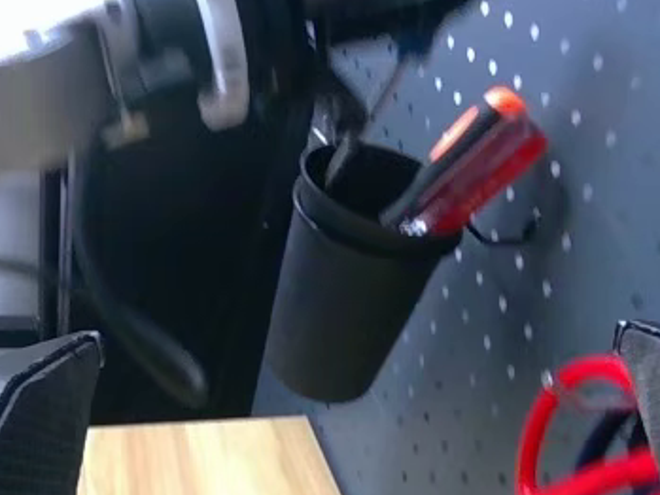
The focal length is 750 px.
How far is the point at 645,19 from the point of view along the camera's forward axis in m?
0.30

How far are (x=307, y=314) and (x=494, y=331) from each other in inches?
3.81

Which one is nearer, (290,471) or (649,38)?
(649,38)

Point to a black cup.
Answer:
[360, 291]

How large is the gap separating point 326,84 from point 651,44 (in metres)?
0.12

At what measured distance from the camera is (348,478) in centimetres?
53.9

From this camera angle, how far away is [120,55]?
0.26 meters

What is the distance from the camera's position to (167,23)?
0.835ft

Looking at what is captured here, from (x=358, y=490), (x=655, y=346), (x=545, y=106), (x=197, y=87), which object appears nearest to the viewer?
(x=655, y=346)

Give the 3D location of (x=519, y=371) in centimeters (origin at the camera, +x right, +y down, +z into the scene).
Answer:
(9.0, 5.9, 35.8)

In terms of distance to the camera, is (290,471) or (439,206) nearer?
(439,206)

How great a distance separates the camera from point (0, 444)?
0.07 m

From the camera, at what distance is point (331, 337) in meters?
0.36

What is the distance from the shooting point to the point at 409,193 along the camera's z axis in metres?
0.33

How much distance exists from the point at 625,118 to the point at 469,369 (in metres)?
0.16

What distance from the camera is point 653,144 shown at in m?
0.29

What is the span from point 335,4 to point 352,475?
361 millimetres

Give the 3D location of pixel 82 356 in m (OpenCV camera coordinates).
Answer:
(-0.033, 0.015, 0.098)
